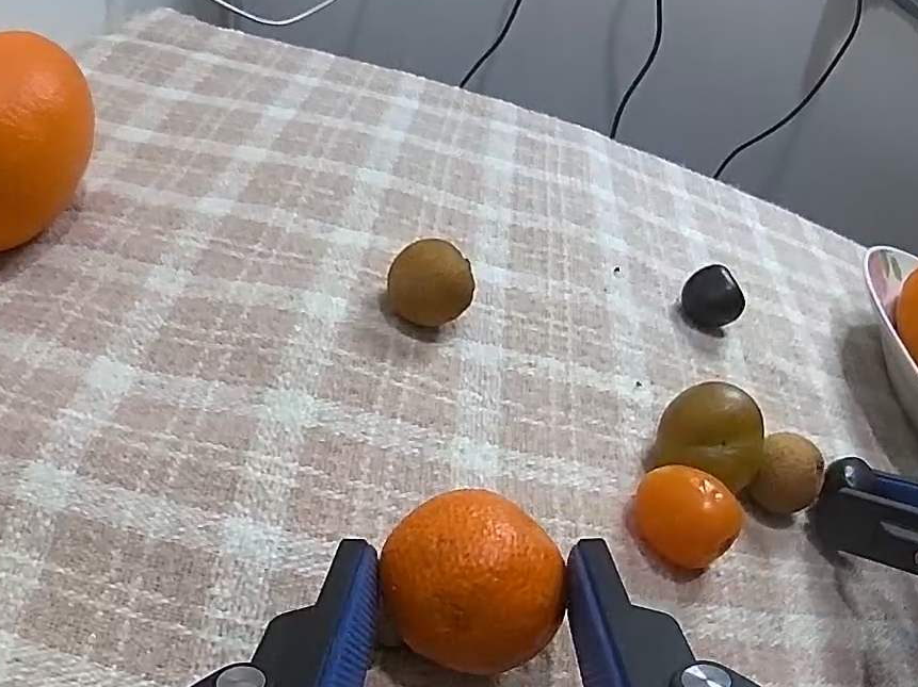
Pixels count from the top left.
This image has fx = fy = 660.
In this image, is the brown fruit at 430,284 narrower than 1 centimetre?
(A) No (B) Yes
(A) No
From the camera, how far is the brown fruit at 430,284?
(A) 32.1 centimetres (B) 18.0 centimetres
(B) 18.0 centimetres
